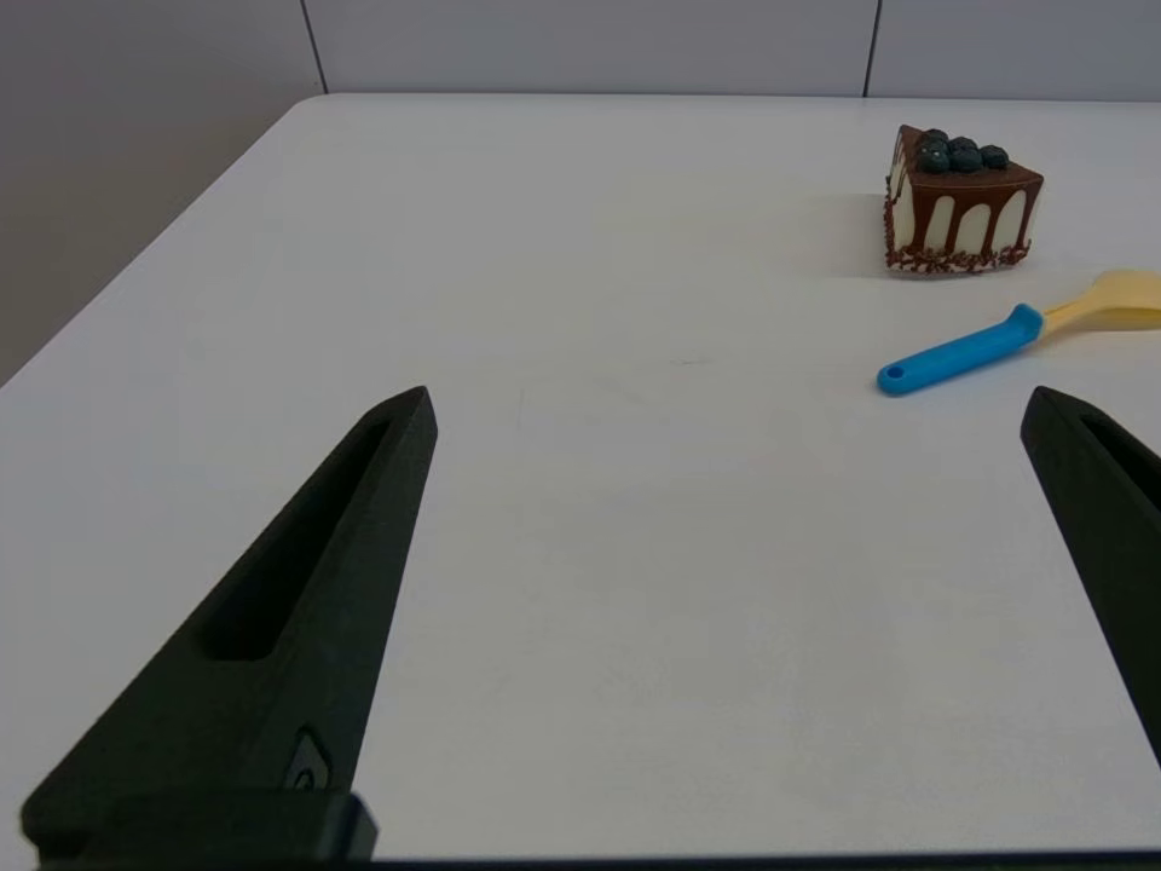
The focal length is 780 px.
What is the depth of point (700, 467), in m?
0.280
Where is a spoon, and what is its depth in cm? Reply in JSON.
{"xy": [1134, 300], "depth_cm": 34.7}
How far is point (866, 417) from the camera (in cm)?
30.2
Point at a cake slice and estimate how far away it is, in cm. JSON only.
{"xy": [963, 195], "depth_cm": 35.8}
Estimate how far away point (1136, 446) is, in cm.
10.0
